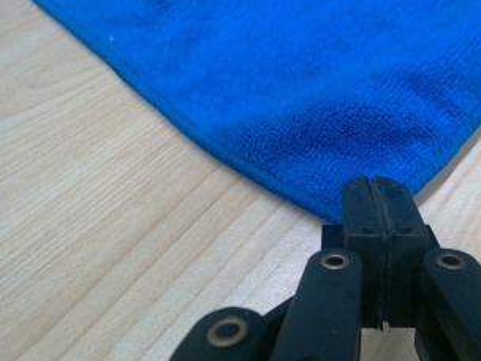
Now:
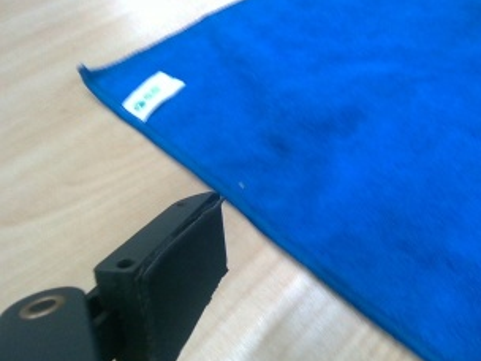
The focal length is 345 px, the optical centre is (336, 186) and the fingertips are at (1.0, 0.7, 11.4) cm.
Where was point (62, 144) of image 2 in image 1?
[24, 47]
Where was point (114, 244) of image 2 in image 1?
[77, 145]
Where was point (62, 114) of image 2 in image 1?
[23, 17]
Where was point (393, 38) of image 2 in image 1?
out of view
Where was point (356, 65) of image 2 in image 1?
out of view
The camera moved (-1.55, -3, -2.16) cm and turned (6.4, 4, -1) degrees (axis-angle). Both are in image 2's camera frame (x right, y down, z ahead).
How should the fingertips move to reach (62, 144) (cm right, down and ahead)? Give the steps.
Match in image 1: (24, 47)
Lens distortion: small
With the camera's turn undone = (24, 47) rotated by (-6.4, -4, 1) degrees = (-6, 77)
Parallax in x = -6 - 62 = -68 px
Pixels from centre = -6 - 336 = -342 px
Depth = (focal length × move right - pixels from centre × move ahead) / parallax = (345 × (-1.55) - (-342) × (-2.16)) / (-68) = (-534.75 - 738.72) / (-68) = -1273.47 / (-68) = 18.7 cm
Right of the camera ≈ -15.0 cm
Down from the camera ≈ -2.3 cm
From the fingertips = (right, down, depth) - fingertips = (-15.0, -2.3, 18.7) - (1.0, 0.7, 11.4) = (-16.0, -3.0, 7.3) cm
Between the fingers? no
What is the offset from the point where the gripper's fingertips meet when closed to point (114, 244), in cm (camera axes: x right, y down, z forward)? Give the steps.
Match in image 1: (77, 145)
Lens distortion: small
With the camera's turn undone = (77, 145) rotated by (-6.4, -4, 1) degrees = (40, 178)
Parallax in x = 40 - 114 = -74 px
Pixels from centre = 40 - 336 = -296 px
Depth = (focal length × move right - pixels from centre × move ahead) / parallax = (345 × (-1.55) - (-296) × (-2.16)) / (-74) = (-534.75 - 639.36) / (-74) = -1174.11 / (-74) = 15.9 cm
Right of the camera = (x - centre x) × depth / focal length = (114 - 336) × 15.9 / 345 = -10.2 cm
Down from the camera = (y - centre y) × depth / focal length = (244 - 186) × 15.9 / 345 = 2.7 cm
From the fingertips = (right, down, depth) - fingertips = (-10.2, 2.7, 15.9) - (1.0, 0.7, 11.4) = (-11.2, 2.0, 4.5) cm
Between the fingers? no
